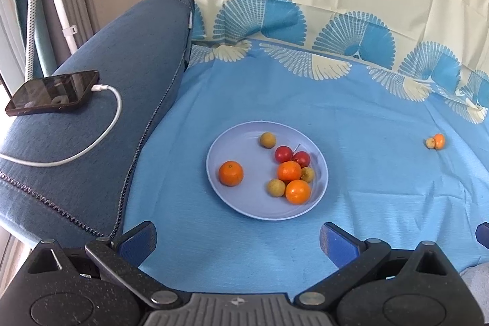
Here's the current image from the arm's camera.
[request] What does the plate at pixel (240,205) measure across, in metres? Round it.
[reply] roughly 0.20 m
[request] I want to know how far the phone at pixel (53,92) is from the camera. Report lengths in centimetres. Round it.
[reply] roughly 26 cm
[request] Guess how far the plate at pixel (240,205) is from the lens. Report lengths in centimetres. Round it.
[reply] roughly 37 cm
